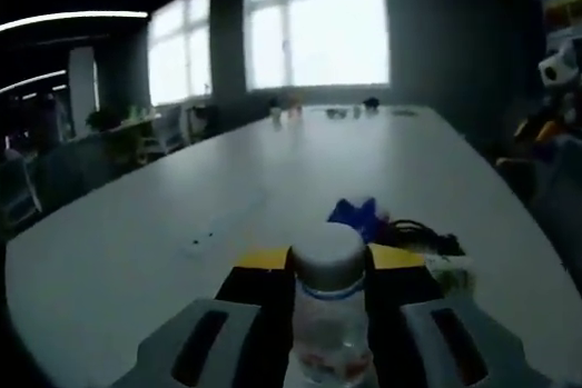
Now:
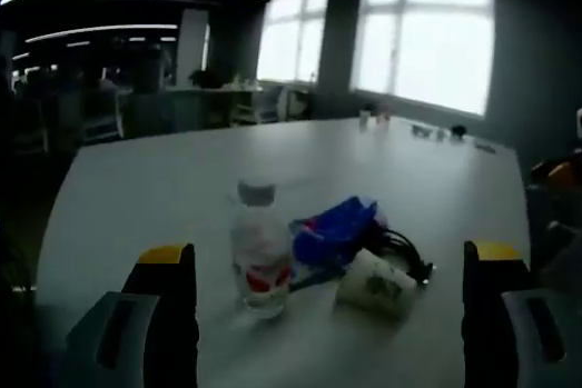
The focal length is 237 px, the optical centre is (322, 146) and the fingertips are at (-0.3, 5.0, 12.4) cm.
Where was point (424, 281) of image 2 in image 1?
[462, 252]
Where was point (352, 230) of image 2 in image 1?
[365, 237]
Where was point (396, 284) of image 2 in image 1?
[460, 268]
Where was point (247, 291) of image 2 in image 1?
[324, 378]
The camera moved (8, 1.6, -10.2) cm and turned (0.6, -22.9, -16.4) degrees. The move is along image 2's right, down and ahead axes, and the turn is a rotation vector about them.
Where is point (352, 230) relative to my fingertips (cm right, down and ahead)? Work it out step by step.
Match in image 1: (365, 237)
Lens distortion: small
Without the rotation = (365, 237) rotated by (-0.6, 22.9, 16.4) degrees = (441, 278)
Disparity in x = 441 - 352 = 89 px
Pixels from centre = 441 - 322 = 119 px
Depth = (focal length · move right - pixels from centre · move ahead) / disparity = (237 · 8 - 119 · (-10.2)) / 89 = (1896 - (-1213.8)) / 89 = 3109.8 / 89 = 34.9 cm
Right of the camera ≈ 4.5 cm
Down from the camera ≈ 13.1 cm
Offset = (right, down, depth) - fingertips = (4.5, 13.1, 34.9) - (-0.3, 5.0, 12.4) = (4.8, 8.1, 22.5) cm
Between the fingers? no
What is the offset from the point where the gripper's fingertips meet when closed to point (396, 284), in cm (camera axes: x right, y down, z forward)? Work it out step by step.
Match in image 1: (460, 268)
Lens distortion: too large to triangulate
Depth ≈ 23.1 cm
Right of the camera ≈ 8.5 cm
Down from the camera ≈ 16.0 cm
Offset = (right, down, depth) - fingertips = (8.5, 16.0, 23.1) - (-0.3, 5.0, 12.4) = (8.8, 11.0, 10.7) cm
Between the fingers? no
